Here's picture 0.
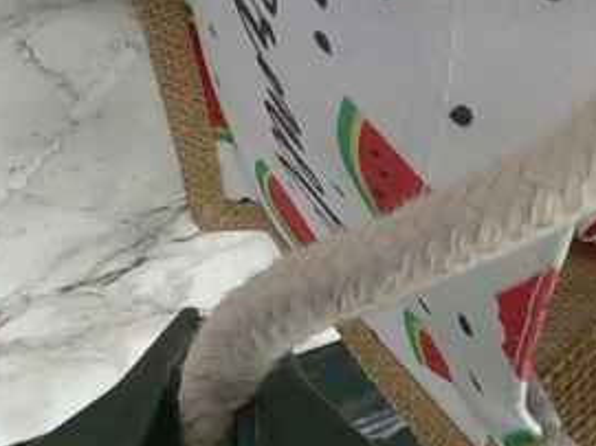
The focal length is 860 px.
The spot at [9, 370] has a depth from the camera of 28.2 cm.
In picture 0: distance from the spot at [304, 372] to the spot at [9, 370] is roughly 13.7 cm
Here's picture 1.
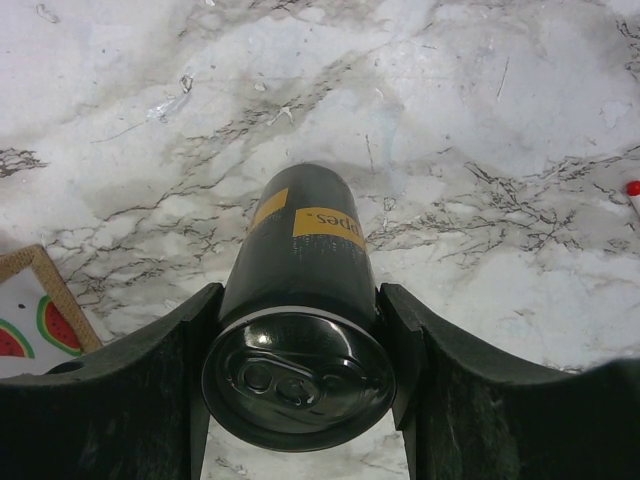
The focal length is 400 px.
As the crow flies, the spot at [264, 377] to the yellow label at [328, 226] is 6.0 cm.
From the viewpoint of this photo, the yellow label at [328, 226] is 14.4 cm away.
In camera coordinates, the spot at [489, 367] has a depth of 7.2 cm.
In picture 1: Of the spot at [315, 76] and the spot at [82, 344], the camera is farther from the spot at [82, 344].
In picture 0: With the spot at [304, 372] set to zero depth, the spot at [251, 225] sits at -7.6 cm.
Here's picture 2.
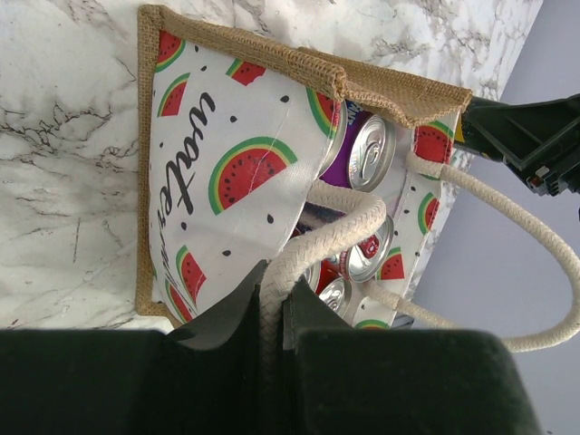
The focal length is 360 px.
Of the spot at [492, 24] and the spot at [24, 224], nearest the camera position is the spot at [24, 224].
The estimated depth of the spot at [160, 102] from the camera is 20.9 cm.
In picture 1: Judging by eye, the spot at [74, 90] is 22.3 cm from the camera.
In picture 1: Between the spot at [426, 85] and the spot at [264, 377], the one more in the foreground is the spot at [264, 377].
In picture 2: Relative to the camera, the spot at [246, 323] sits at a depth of 8.3 cm.
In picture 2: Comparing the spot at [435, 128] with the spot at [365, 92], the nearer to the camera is the spot at [365, 92].
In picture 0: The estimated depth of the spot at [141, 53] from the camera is 24.2 cm.
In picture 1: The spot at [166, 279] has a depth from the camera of 26.5 cm.
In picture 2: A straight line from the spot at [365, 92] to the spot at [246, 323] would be 10.5 cm long.
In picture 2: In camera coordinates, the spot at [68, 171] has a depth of 21.4 cm.
